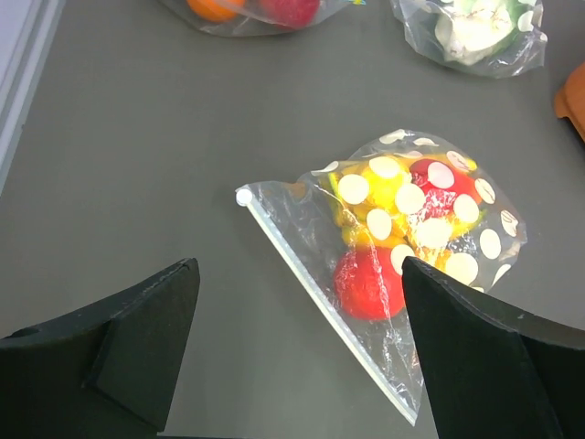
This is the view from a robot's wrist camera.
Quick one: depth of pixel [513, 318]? 9.1 cm.
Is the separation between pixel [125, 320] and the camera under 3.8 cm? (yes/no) No.
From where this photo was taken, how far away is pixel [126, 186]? 39.6 cm.
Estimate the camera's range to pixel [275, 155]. 43.7 cm.
